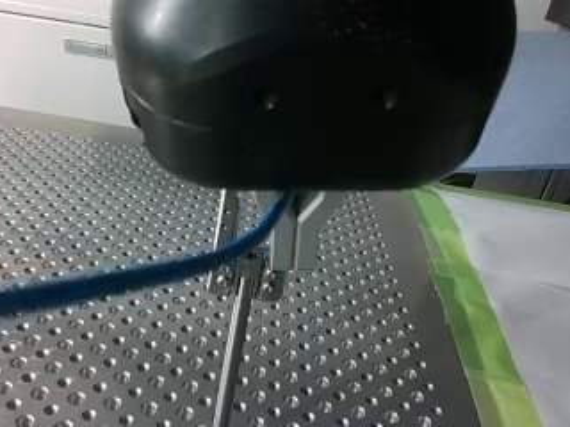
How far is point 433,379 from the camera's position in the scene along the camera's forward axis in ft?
1.176

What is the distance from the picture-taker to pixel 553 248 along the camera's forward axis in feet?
1.928

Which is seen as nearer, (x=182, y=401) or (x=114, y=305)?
(x=182, y=401)

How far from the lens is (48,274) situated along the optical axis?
38.1 centimetres

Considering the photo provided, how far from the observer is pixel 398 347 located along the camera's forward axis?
382mm

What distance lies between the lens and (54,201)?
1.555ft

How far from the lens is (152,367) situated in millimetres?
320

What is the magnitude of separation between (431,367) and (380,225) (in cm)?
20.2

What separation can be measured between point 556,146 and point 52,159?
0.619m

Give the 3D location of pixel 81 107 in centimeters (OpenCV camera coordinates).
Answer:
(-42.5, -22.1, 111.7)

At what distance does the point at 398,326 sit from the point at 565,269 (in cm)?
24.6

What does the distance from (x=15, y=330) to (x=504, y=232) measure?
0.488m

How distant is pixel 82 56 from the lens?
42.14 inches

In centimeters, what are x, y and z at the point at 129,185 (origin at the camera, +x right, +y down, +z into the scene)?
(-15.4, -2.7, 52.9)

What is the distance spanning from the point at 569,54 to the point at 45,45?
0.964 m

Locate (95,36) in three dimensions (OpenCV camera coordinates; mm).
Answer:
(-372, -347, 1056)

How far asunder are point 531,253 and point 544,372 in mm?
199

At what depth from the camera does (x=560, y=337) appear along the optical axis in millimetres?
442

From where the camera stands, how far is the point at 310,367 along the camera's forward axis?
0.346m

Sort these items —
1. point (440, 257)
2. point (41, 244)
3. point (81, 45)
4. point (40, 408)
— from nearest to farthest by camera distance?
point (40, 408)
point (41, 244)
point (440, 257)
point (81, 45)

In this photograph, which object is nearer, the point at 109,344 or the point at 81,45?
the point at 109,344

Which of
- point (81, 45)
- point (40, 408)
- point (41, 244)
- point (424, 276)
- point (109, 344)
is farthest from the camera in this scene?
point (81, 45)

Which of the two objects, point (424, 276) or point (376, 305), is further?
point (424, 276)
